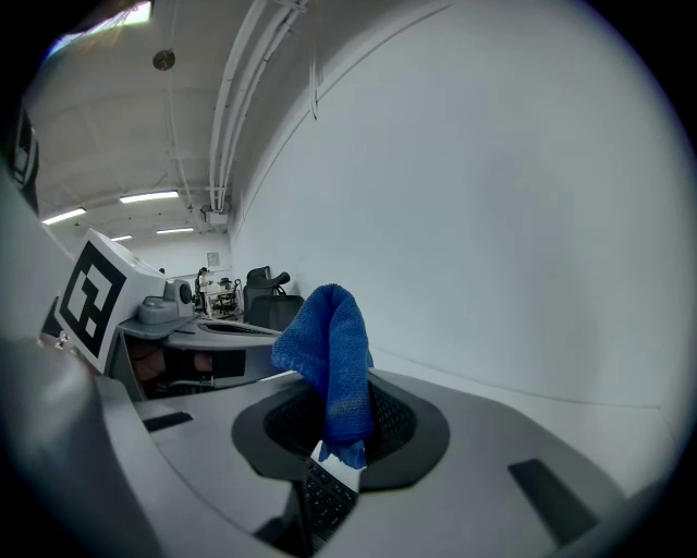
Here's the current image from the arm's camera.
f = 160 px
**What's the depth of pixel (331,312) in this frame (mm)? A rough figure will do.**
107

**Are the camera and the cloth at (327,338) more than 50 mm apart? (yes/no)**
yes

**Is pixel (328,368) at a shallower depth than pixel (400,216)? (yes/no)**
yes

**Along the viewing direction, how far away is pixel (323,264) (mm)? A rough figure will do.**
830

